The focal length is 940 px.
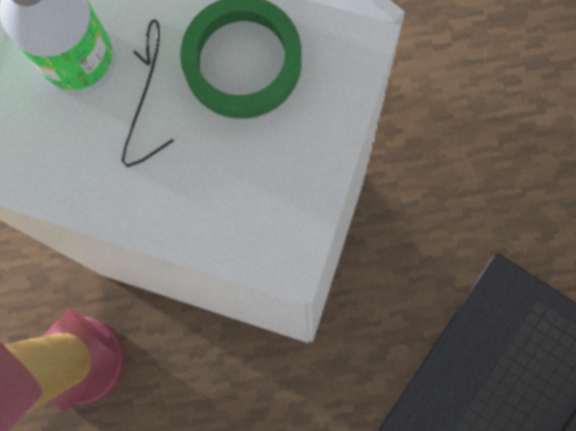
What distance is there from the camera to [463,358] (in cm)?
139.8

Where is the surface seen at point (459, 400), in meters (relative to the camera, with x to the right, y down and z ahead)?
(0.250, 0.270, 1.388)

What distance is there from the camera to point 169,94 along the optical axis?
2.696 ft

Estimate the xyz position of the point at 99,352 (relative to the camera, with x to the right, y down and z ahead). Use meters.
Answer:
(-0.261, 0.190, 1.298)

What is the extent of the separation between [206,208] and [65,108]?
0.15 m

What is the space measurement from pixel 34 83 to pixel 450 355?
805mm

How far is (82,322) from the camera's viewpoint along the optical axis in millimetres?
1317

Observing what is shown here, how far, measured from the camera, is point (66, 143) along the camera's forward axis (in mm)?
816

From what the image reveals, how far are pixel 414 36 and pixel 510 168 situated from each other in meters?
0.26

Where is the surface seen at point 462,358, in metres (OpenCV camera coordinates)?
(0.256, 0.211, 1.398)

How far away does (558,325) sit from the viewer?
4.602 ft

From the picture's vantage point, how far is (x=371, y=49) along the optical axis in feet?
2.70

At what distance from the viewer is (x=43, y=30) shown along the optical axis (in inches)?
27.43

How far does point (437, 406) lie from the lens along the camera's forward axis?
1.39 meters

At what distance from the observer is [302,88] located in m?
0.82
